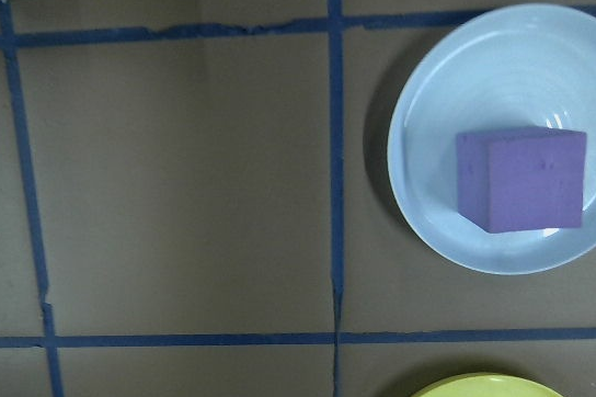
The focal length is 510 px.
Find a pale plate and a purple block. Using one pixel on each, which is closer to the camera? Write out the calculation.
Pale plate: at (518, 67), depth: about 35.8 cm
Purple block: at (518, 174), depth: about 31.4 cm
Comparison: 31.4 < 35.8
Closer: purple block
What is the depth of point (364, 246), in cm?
39.9
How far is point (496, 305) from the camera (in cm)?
40.4
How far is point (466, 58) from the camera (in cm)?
35.8
